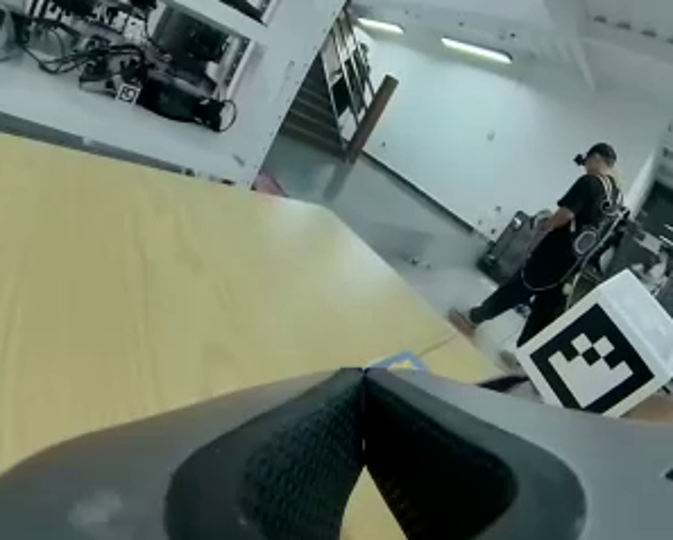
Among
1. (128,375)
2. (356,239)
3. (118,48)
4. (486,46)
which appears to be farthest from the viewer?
(486,46)

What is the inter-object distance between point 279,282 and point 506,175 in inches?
167.09

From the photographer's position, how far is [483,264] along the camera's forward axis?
3.967m

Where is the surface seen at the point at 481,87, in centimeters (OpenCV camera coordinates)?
(203.1, -248.9, 404.9)

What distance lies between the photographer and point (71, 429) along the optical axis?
0.171 meters

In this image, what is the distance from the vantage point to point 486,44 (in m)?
3.889

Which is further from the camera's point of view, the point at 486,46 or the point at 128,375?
the point at 486,46

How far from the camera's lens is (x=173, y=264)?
0.340 meters

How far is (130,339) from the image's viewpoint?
24.5 centimetres

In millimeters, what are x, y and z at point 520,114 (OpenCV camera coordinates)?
(2372, -1929, 3721)

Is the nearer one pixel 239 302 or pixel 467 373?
pixel 239 302

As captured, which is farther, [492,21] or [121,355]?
[492,21]

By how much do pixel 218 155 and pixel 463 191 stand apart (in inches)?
150.80

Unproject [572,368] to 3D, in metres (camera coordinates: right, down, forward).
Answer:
(0.132, 0.061, 0.172)

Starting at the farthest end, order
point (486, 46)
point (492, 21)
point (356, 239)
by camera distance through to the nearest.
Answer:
point (486, 46) > point (492, 21) > point (356, 239)

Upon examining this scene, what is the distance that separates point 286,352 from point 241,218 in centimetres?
25.3

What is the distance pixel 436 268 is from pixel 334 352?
3.048m

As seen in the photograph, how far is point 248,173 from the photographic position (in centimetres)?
109.5

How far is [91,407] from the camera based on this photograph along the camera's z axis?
18.9 cm

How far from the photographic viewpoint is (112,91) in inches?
35.33

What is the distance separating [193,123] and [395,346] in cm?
115.9

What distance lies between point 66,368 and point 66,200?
8.62 inches

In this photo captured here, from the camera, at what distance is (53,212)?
295mm
